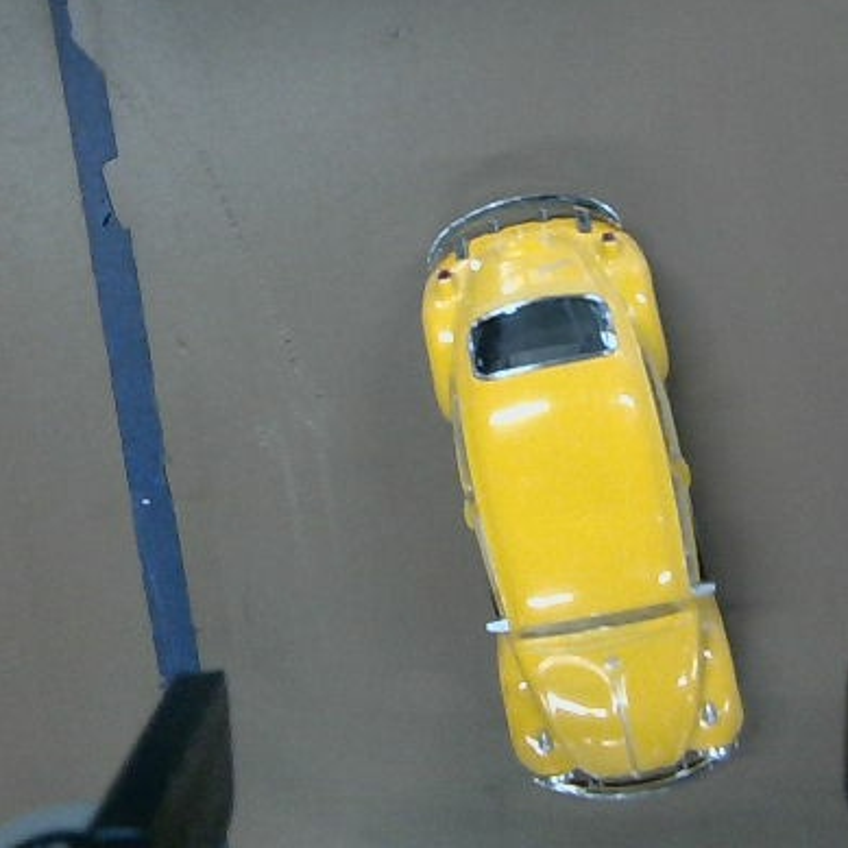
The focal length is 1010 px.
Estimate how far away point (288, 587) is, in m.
0.231
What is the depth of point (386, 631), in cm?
22.9
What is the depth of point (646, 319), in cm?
19.7
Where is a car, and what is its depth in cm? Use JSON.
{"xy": [541, 312], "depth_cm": 19.1}
